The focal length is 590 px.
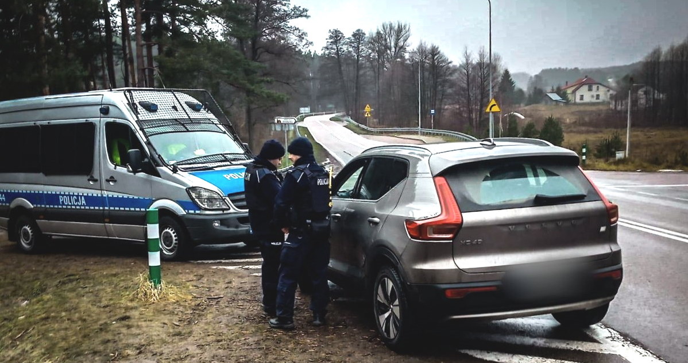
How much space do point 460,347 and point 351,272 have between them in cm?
125

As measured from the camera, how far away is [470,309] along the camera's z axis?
4219mm

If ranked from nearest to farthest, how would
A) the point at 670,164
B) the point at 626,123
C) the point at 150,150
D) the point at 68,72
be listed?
the point at 150,150 → the point at 68,72 → the point at 670,164 → the point at 626,123

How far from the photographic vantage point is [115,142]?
365 inches

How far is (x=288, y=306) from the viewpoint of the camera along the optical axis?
5305 millimetres

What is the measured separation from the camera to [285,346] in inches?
193

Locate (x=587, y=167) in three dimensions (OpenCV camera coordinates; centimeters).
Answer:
(1242, -70, 2989)

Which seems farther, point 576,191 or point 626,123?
point 626,123

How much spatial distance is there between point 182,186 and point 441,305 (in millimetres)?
5343

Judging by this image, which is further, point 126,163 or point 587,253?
point 126,163

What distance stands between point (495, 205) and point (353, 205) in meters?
1.63

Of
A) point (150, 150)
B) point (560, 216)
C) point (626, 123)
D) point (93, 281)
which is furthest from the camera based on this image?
point (626, 123)

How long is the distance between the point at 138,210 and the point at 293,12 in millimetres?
35774

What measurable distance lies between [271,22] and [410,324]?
39.8 m

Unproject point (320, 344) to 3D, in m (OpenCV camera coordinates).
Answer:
(-0.20, 1.38, 4.95)

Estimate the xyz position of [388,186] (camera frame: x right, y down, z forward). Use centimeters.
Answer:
(39, 4, 512)

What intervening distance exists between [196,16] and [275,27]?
50.0 ft

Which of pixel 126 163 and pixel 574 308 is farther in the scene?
pixel 126 163

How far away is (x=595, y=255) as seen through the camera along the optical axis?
14.5 feet

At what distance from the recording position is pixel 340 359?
4578 mm

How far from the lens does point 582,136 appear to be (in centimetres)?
5650

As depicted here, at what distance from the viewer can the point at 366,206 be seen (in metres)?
5.29

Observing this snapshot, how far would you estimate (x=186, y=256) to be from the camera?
29.0ft
